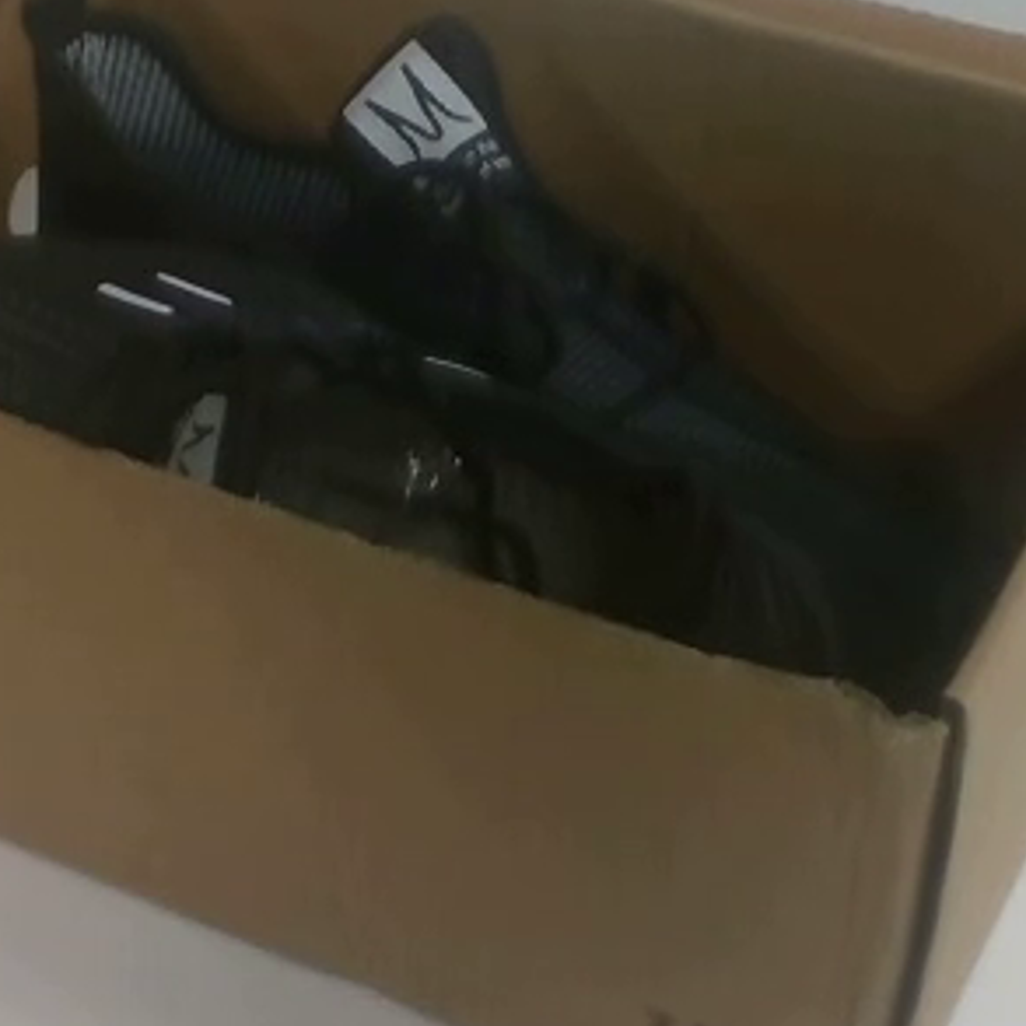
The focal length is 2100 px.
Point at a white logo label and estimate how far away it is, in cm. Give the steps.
Pixel: (414, 117)
Edge pixels: (375, 76), (452, 152)
Span in the image = √((452 - 375)² + (152 - 76)²) = 108 px
Real span ≈ 2.5 cm
Depth = focal length × real span / span in the image = 2100 × 2.5 / 108 = 48.6 cm
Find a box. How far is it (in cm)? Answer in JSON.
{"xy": [702, 880], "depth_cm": 35.7}
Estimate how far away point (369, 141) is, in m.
0.485
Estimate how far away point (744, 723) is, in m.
0.330
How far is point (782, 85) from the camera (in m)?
0.497
